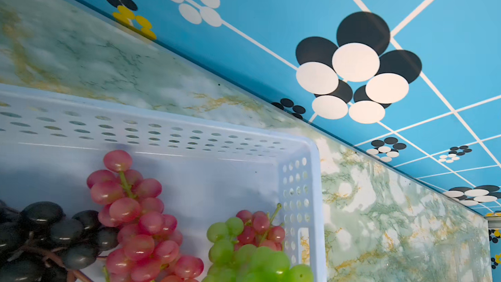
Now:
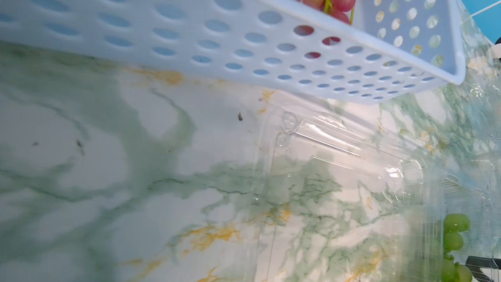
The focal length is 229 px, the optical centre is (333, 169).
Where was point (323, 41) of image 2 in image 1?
out of view
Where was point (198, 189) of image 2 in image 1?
out of view
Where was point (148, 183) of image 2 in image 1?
out of view
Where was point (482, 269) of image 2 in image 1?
out of view
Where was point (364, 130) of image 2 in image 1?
out of view
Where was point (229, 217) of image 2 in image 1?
out of view
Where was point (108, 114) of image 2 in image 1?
out of view
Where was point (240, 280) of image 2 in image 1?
out of view
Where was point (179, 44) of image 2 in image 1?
out of view
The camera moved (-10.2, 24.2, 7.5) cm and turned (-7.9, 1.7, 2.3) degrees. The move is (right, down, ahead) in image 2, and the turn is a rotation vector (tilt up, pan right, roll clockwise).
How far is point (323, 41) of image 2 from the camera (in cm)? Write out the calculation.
In image 1: out of view, so can't triangulate
Estimated depth ≈ 10.6 cm
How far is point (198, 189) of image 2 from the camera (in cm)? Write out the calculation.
In image 1: out of view, so can't triangulate
Estimated depth ≈ 12.7 cm
